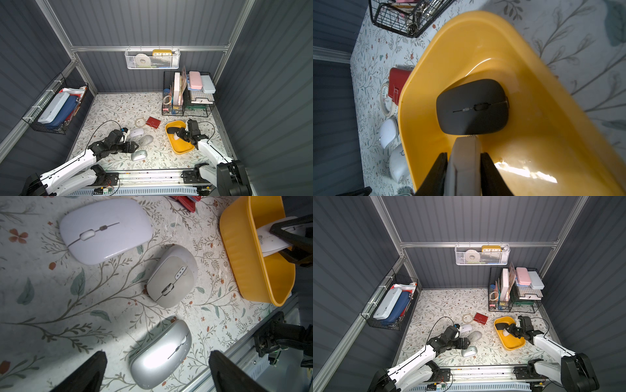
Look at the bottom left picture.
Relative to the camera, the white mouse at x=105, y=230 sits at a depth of 123mm.
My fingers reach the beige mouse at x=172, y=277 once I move 23mm right, 38mm up and 82mm forward.
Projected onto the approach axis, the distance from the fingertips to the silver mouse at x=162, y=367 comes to 32mm.
